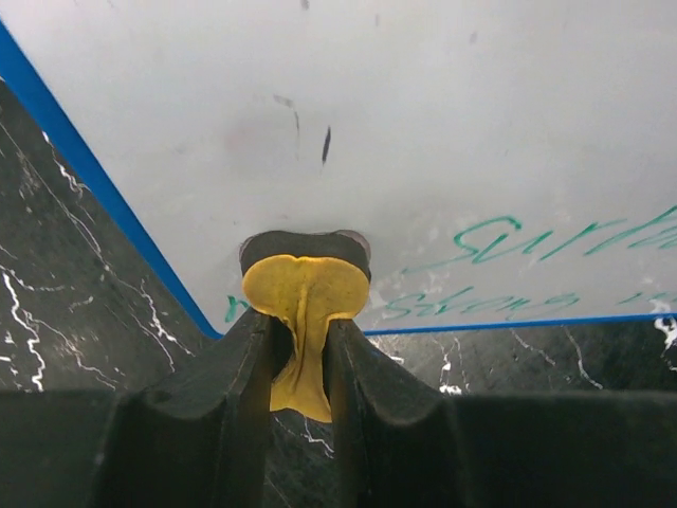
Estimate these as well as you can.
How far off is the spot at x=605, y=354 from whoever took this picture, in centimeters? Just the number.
23.8
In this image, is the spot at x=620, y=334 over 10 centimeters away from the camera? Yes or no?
Yes
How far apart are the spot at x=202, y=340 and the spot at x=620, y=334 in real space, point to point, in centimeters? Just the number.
21.0
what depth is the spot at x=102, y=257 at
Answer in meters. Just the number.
0.217
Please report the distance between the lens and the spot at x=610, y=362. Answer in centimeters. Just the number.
23.8
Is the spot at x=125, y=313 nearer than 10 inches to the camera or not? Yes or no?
Yes
